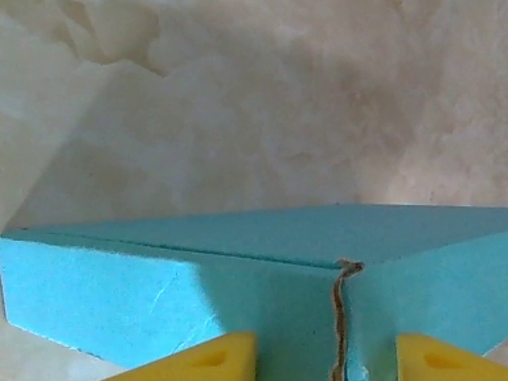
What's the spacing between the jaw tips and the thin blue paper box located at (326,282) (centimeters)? Approx. 1.9cm.
